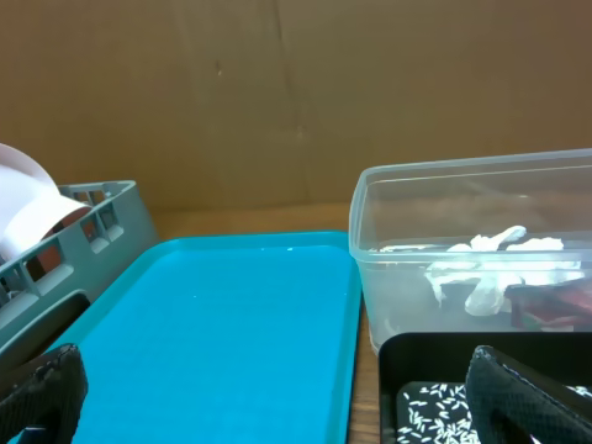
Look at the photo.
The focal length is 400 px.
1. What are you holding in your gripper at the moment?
Nothing that can be seen
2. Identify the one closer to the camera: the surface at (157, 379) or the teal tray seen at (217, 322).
The surface at (157, 379).
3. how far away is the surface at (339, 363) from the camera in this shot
Approx. 337 millimeters.
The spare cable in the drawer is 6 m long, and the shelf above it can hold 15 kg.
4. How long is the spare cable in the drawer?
6 m
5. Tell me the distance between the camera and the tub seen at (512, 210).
Approx. 440 millimeters.
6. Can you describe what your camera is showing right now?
An empty bright blue tray sits between a grey-green basket with something white in it and a clear plastic container holding crumpled white material, with a black tray of small white pieces in front and a brown surface behind.
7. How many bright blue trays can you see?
One
